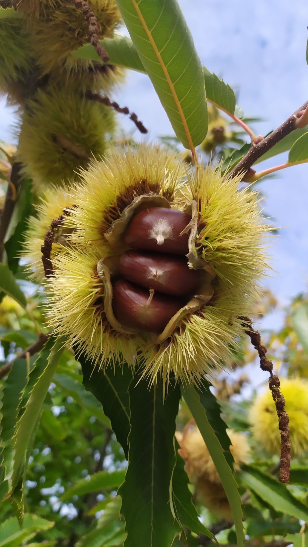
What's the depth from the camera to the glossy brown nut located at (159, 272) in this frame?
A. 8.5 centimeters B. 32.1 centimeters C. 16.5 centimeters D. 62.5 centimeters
C
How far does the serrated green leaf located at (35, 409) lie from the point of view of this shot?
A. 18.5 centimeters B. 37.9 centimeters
A
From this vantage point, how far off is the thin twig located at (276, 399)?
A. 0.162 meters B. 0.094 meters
A
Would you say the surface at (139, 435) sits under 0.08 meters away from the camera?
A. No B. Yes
A
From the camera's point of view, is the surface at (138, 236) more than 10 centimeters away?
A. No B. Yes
B
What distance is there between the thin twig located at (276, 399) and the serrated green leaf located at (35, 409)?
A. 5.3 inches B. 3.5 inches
B
